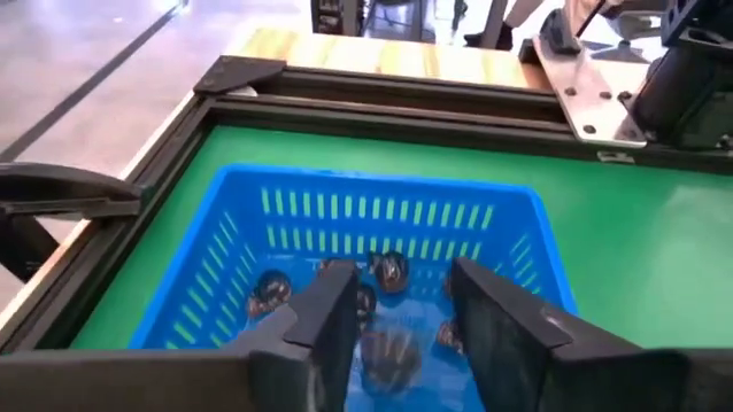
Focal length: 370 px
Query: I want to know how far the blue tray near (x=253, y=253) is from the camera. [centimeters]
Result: approx. 20.6cm
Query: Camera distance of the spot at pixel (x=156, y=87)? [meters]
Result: approx. 1.646m
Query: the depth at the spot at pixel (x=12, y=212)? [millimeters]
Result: approx. 188mm
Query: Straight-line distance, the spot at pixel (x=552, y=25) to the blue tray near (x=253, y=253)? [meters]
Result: approx. 0.359m
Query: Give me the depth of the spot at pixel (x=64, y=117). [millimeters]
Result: approx. 1473mm
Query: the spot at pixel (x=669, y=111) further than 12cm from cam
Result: yes
